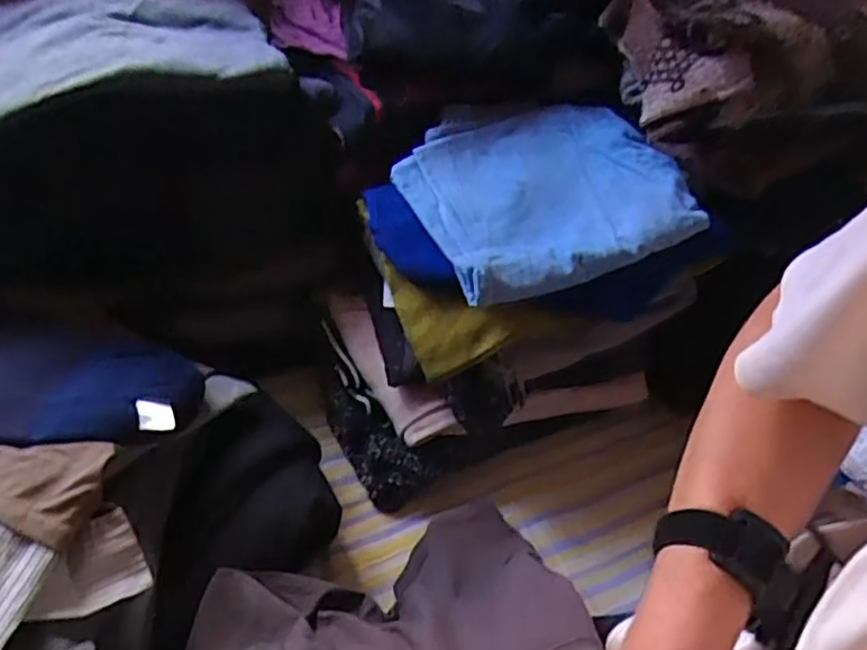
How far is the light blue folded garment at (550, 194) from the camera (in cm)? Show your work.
Edges: (441, 251), (673, 159)
True size ≈ 27.3 cm
Apparent size = √((673 − 441)² + (251 − 159)²) = 250 px
Focal length ≈ 700 px
Distance = focal length × true size / apparent size = 700 × 27.3 / 250 = 76.4 cm
